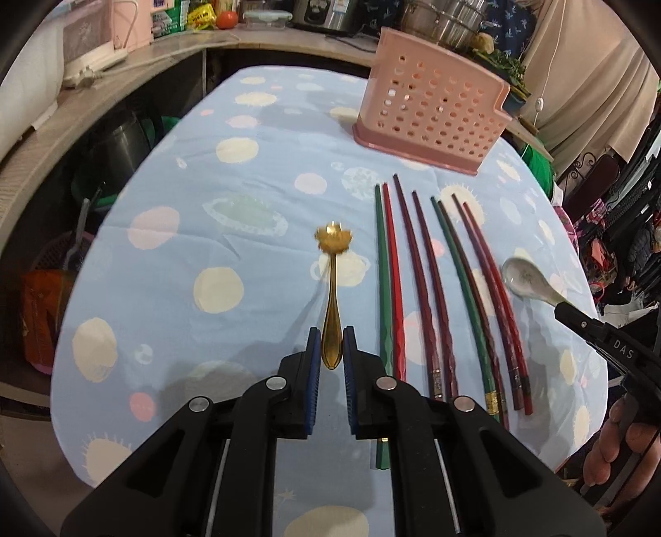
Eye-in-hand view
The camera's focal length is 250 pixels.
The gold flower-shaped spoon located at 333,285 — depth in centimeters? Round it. 17 centimetres
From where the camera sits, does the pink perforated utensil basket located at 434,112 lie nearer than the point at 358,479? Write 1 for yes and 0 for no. 0
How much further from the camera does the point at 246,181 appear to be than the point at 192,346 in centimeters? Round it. 7 centimetres
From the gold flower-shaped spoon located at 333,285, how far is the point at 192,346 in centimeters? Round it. 10 centimetres
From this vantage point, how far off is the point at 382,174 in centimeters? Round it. 25 centimetres
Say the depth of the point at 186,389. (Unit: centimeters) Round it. 12 centimetres
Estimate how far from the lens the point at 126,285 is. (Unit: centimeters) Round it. 14 centimetres
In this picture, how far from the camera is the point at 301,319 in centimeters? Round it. 16 centimetres
